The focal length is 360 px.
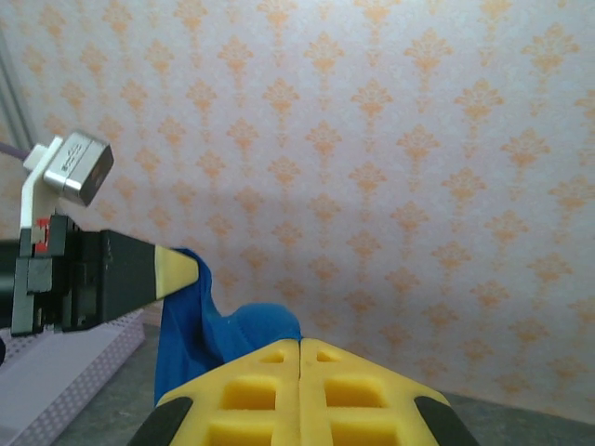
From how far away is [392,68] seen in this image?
0.504 m

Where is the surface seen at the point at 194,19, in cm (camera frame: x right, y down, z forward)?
(-16.6, -31.3, 56.0)

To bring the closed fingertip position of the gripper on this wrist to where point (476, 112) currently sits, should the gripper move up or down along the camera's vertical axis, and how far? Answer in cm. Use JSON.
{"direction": "up", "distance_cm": 18.2}

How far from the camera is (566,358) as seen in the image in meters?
0.604

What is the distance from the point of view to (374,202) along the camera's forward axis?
1.954 feet

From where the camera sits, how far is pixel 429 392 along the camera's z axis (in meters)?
0.065

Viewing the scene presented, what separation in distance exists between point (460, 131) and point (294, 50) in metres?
0.268

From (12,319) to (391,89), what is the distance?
1.616 feet

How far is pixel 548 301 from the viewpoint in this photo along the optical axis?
57.3 centimetres

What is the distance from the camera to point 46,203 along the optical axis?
233 mm

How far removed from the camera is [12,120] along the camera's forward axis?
0.731m

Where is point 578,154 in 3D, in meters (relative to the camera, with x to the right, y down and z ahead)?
(0.368, -0.087, 0.477)

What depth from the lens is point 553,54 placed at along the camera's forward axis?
0.441m

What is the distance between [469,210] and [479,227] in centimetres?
3.2

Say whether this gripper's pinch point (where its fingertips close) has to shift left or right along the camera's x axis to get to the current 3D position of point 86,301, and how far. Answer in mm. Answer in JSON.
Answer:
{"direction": "left", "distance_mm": 133}

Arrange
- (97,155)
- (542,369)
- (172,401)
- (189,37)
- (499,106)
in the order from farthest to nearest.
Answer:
(542,369), (189,37), (499,106), (97,155), (172,401)

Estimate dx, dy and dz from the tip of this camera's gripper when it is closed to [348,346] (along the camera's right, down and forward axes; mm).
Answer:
(95, 222, 645)

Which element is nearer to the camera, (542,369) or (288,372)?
(288,372)

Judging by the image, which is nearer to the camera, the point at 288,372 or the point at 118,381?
the point at 288,372

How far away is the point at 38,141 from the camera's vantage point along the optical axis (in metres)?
0.771

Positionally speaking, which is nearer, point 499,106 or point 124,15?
point 499,106

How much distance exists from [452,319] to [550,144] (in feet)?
1.071

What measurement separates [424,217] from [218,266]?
422mm

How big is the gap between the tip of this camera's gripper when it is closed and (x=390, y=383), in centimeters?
3.1

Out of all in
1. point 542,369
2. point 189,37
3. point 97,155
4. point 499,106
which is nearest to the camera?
point 97,155

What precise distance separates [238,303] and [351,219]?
0.330 metres

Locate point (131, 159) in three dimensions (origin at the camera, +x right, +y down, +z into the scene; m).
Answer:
(-0.336, -0.120, 0.715)
